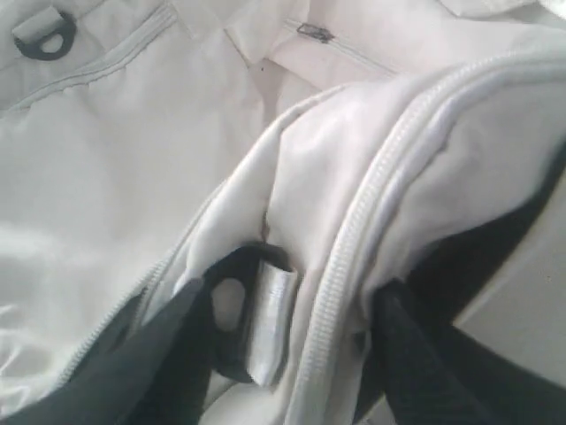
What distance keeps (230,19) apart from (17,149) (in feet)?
0.65

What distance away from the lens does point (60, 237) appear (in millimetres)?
306

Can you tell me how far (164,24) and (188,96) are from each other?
6.7 cm

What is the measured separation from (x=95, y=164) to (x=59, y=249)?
0.224ft

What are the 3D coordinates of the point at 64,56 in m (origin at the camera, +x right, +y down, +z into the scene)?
(-0.178, -0.112, 0.359)

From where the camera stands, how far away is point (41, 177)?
0.33m

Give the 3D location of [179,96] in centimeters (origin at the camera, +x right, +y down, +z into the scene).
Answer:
(-8.5, -8.0, 35.8)

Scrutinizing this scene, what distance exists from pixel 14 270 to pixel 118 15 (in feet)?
0.70

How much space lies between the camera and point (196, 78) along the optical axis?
36.4 centimetres

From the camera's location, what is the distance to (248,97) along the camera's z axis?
364 mm

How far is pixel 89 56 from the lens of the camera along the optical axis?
36.2 cm

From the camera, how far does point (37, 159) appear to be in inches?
13.07

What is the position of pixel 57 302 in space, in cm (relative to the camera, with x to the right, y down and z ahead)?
(-14.6, 7.1, 28.6)

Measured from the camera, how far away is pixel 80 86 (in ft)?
1.18

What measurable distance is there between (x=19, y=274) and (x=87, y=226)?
0.167 ft

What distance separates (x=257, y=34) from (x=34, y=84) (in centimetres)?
18.5

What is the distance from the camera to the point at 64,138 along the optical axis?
33.9 centimetres

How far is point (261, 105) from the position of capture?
36.3 cm
